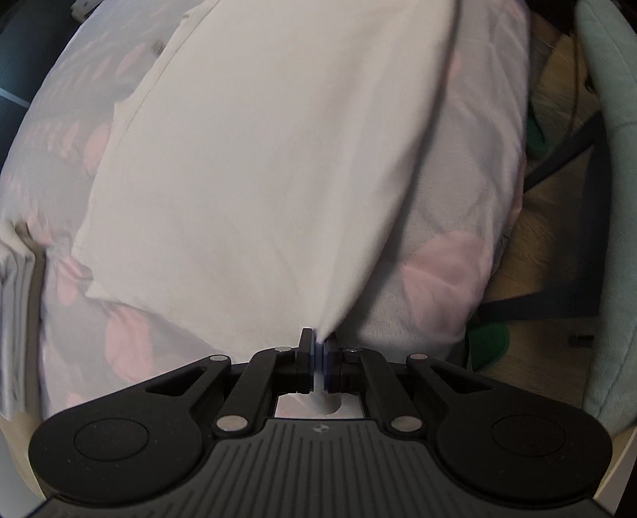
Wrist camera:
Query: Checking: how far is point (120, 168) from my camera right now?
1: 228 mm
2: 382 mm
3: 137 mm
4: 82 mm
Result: 1: 228 mm
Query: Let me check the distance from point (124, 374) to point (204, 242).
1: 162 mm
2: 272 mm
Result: 1: 162 mm
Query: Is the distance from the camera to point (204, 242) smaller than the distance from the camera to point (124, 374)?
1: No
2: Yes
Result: 2: Yes
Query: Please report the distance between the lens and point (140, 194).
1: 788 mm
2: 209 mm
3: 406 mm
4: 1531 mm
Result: 2: 209 mm
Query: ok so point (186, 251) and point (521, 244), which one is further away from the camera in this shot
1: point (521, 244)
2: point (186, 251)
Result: 1: point (521, 244)
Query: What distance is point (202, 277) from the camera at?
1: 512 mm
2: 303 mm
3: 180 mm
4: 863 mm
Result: 3: 180 mm
